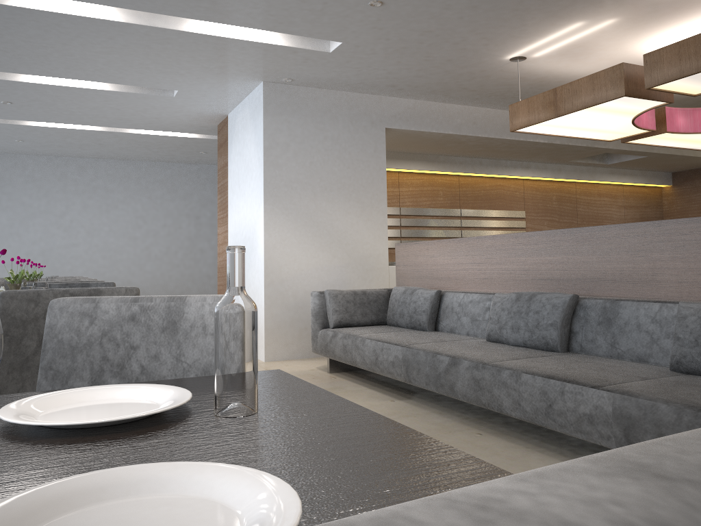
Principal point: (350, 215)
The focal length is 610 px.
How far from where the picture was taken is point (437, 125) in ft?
20.5

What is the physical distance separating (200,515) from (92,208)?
934cm

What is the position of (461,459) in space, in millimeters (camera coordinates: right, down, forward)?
(98, 216, 534)

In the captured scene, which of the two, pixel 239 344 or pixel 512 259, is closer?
pixel 239 344

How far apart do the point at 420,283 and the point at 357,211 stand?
115 centimetres

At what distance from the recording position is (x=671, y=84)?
12.4 ft

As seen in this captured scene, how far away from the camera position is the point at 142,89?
19.1 feet

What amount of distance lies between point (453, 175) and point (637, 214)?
3.40 meters

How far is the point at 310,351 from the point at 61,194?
533 cm

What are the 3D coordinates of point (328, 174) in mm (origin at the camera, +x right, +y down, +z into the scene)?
(-209, -385, 5682)

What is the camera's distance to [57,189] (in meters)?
8.80

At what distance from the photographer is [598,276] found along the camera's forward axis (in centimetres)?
329

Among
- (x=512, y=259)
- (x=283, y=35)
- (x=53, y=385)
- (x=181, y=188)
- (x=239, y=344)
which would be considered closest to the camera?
(x=239, y=344)

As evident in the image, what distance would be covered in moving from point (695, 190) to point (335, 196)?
6254mm

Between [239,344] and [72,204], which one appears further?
[72,204]

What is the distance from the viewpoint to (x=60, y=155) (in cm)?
879

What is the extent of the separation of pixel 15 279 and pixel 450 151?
499cm

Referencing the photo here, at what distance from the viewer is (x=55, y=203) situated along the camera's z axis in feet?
28.8

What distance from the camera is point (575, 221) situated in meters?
8.70

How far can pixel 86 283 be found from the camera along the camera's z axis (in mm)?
2757

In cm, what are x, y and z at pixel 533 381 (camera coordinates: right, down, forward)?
(78, 70, 257)

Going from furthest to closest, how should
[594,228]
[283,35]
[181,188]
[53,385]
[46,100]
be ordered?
[181,188]
[46,100]
[283,35]
[594,228]
[53,385]

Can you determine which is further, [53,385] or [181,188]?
[181,188]
